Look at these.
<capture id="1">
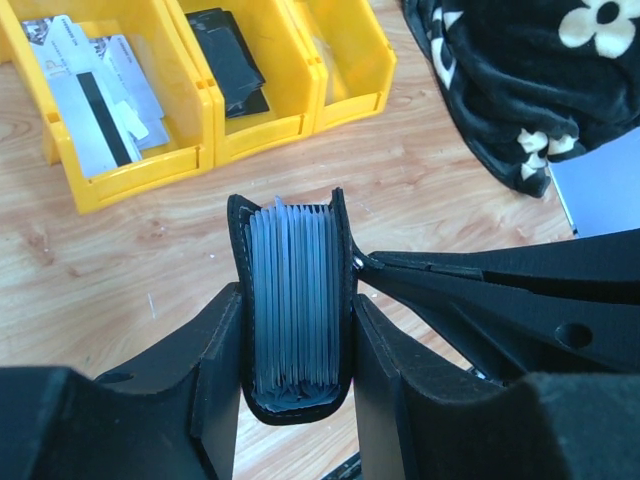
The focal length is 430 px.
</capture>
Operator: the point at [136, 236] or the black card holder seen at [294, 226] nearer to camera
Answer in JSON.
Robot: {"result": "black card holder seen at [294, 226]"}
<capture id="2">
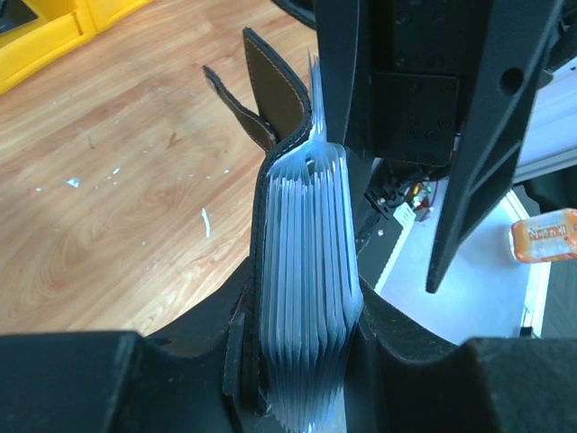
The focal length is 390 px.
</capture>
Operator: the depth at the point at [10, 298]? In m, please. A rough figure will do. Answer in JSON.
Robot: {"result_m": 0.33}
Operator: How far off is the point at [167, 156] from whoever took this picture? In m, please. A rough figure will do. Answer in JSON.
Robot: {"result_m": 0.44}
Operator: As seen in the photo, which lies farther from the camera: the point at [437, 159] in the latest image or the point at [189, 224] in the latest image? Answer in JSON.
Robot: {"result": "point at [189, 224] in the latest image"}
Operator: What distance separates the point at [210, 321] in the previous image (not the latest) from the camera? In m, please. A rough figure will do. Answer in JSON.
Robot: {"result_m": 0.11}
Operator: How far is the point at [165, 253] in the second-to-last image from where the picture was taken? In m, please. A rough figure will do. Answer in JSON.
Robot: {"result_m": 0.38}
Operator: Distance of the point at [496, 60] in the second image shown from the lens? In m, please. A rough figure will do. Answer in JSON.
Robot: {"result_m": 0.13}
